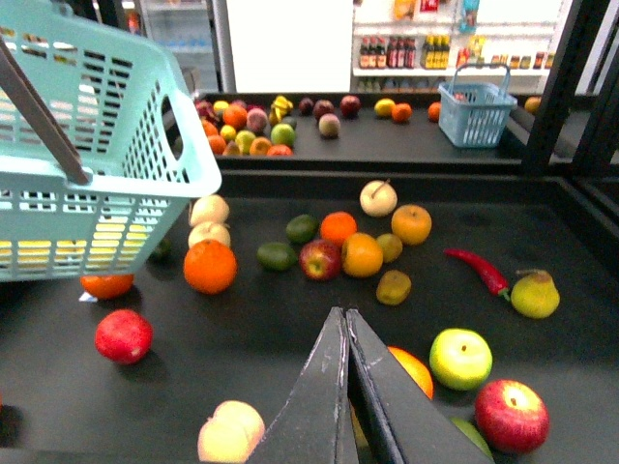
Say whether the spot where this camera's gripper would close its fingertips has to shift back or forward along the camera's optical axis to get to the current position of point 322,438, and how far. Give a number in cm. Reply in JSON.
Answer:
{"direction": "back", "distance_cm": 4.1}

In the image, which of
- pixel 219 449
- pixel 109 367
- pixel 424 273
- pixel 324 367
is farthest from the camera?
pixel 424 273

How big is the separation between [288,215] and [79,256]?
1.907 ft

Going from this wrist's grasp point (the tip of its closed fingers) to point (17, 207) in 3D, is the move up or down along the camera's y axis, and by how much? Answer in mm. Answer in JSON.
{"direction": "up", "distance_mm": 47}

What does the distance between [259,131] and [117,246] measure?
1139 millimetres

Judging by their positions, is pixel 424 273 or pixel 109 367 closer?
pixel 109 367

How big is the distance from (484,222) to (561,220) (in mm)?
183

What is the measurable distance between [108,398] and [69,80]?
0.436 m

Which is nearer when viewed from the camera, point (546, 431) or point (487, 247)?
point (546, 431)

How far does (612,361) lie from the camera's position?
0.584 metres

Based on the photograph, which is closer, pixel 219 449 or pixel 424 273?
pixel 219 449

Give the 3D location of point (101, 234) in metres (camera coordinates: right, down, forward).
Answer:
(-0.213, -0.002, 0.393)

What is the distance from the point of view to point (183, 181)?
421 millimetres

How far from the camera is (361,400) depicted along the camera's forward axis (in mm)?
79

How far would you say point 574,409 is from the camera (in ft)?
1.708

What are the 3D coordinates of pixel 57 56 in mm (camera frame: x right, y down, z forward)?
(-318, -228, 482)

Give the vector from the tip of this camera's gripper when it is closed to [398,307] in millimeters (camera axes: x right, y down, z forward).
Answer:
(152, 104, 584)

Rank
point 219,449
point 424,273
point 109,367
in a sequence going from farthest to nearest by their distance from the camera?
point 424,273 > point 109,367 > point 219,449

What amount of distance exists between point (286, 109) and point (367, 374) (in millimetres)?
1728

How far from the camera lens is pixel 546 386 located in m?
0.550

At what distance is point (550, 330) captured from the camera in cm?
63.6

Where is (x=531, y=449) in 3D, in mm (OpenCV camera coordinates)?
(258, 247, 443)

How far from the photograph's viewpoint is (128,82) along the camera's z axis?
0.505 meters

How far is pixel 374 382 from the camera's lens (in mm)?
71

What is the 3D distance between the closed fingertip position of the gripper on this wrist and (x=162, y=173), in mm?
410

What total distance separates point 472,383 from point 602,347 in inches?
10.09

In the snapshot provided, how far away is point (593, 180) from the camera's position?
3.090 feet
